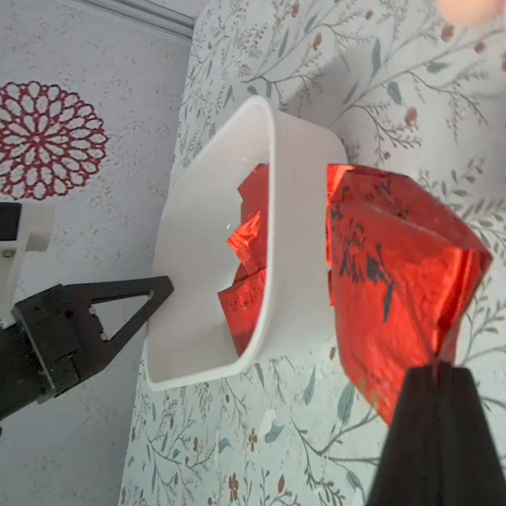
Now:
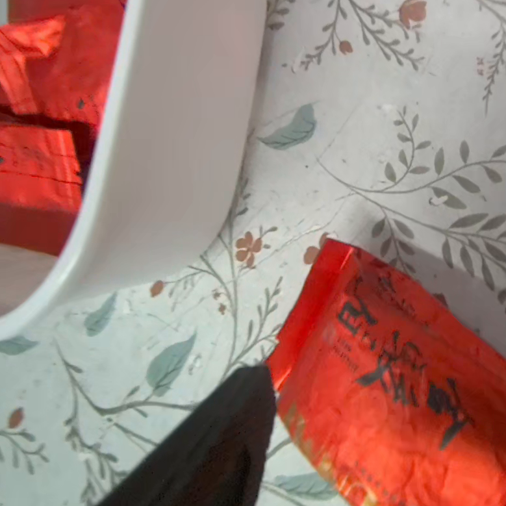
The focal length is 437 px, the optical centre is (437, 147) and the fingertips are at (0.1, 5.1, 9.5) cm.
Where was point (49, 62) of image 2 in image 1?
[257, 239]
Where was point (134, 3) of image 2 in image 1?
[271, 187]
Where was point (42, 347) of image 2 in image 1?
[286, 427]
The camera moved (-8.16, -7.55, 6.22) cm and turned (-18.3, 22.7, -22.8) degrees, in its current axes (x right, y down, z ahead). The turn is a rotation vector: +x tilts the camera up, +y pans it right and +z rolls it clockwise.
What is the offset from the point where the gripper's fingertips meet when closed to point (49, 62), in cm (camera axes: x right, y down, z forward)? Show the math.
In image 1: (257, 239)
Lens distortion: small, but non-square pixels can throw off triangulation
Estimated depth ≈ 18.0 cm
Right of the camera ≈ -16.1 cm
Down from the camera ≈ -3.3 cm
From the fingertips = (right, down, depth) - fingertips = (-16.1, -3.3, 18.0) - (0.1, 5.1, 9.5) = (-16.2, -8.4, 8.5) cm
Between the fingers? no
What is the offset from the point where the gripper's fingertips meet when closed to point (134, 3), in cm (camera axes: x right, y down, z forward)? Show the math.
In image 1: (271, 187)
Lens distortion: small, but non-square pixels can throw off triangulation
Estimated depth ≈ 12.2 cm
Right of the camera ≈ -8.5 cm
Down from the camera ≈ -3.8 cm
From the fingertips = (right, down, depth) - fingertips = (-8.5, -3.8, 12.2) - (0.1, 5.1, 9.5) = (-8.6, -8.9, 2.7) cm
Between the fingers? no
